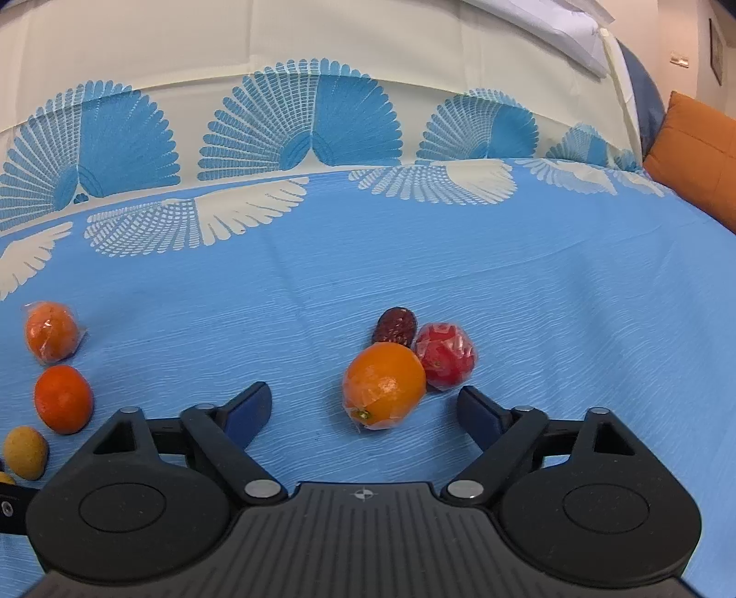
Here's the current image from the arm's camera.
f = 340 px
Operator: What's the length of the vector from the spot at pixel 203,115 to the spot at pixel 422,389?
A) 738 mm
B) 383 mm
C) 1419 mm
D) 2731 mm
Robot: B
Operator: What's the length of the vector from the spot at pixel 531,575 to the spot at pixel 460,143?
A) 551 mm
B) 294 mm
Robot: A
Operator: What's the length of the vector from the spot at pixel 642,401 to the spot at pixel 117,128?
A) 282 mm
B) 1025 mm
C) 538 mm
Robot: C
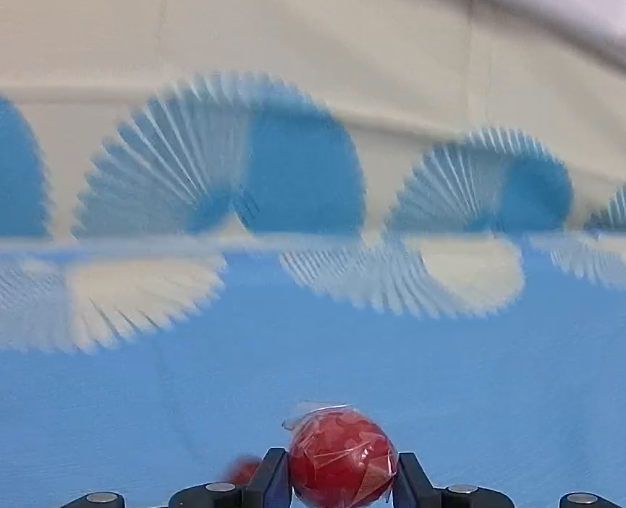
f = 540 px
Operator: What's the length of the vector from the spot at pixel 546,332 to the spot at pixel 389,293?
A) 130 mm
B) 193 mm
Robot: A
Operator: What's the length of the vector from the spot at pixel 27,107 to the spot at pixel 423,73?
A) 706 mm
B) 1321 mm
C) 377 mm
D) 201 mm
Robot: C
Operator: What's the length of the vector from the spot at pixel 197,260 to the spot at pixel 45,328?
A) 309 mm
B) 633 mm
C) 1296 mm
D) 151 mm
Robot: D
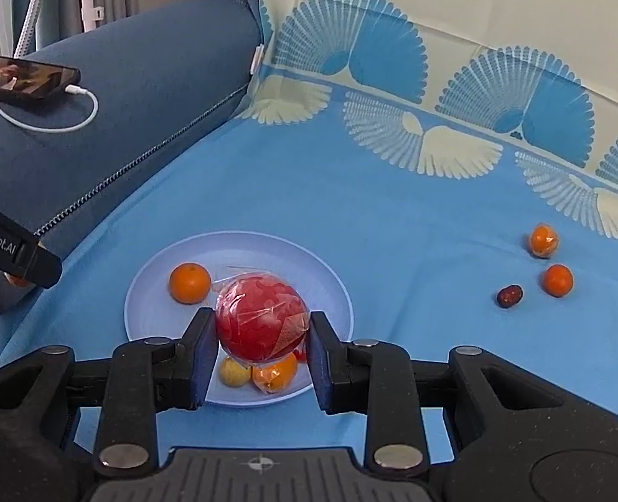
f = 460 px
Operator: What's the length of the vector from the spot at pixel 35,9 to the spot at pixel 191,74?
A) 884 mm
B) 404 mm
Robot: B
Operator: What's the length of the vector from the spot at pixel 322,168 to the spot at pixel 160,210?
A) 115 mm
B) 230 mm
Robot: B
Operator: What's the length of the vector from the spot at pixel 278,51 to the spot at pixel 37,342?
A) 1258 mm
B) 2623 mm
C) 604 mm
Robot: C
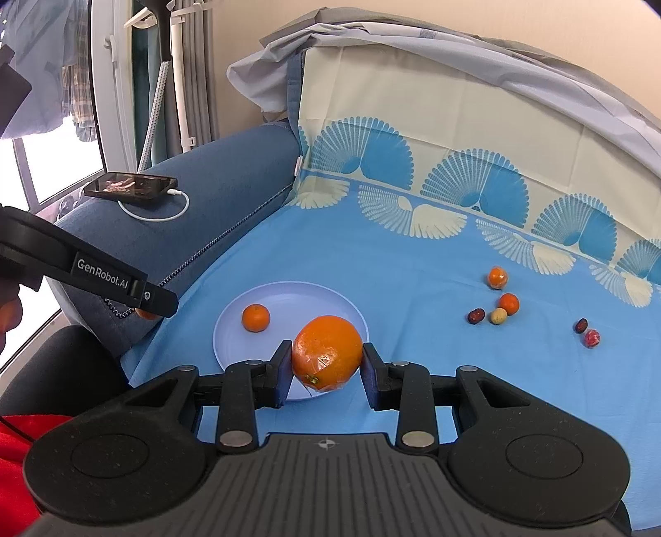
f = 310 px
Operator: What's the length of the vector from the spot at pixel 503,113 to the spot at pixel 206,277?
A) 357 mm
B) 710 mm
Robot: B
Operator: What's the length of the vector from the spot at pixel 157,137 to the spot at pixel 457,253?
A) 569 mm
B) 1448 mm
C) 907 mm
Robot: C
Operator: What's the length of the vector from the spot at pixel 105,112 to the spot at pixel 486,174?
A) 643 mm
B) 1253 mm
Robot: B
